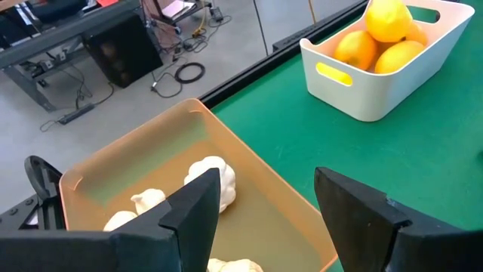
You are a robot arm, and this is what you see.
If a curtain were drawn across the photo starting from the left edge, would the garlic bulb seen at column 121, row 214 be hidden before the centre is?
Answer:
yes
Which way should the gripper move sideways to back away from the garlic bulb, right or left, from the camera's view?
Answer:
right
